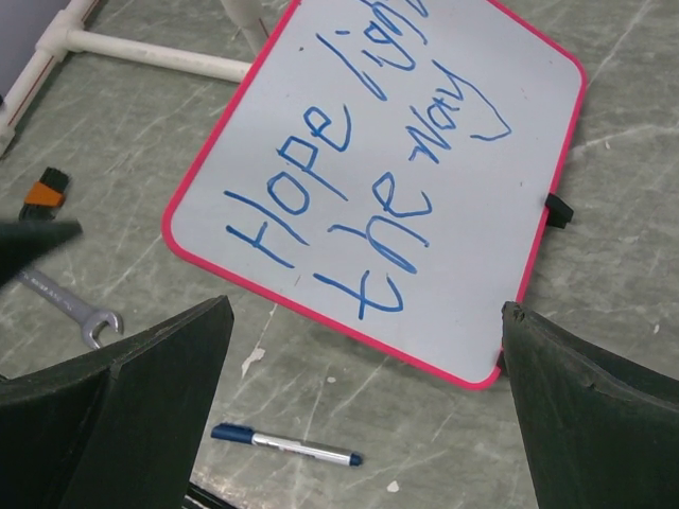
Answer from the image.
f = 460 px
Estimate depth: the spot at (286, 347). Answer in a sentence. Answer: The depth at the spot at (286, 347) is 0.456 m.
Estimate depth: the spot at (21, 58). Answer in a sentence. Answer: The depth at the spot at (21, 58) is 0.709 m.
Estimate depth: the spot at (473, 399). Answer in a sentence. Answer: The depth at the spot at (473, 399) is 0.394 m.
Estimate depth: the spot at (592, 305). Answer in a sentence. Answer: The depth at the spot at (592, 305) is 0.394 m.
Estimate depth: the spot at (166, 302). Answer in a sentence. Answer: The depth at the spot at (166, 302) is 0.509 m.
Estimate depth: the spot at (386, 385). Answer in a sentence. Answer: The depth at the spot at (386, 385) is 0.419 m.
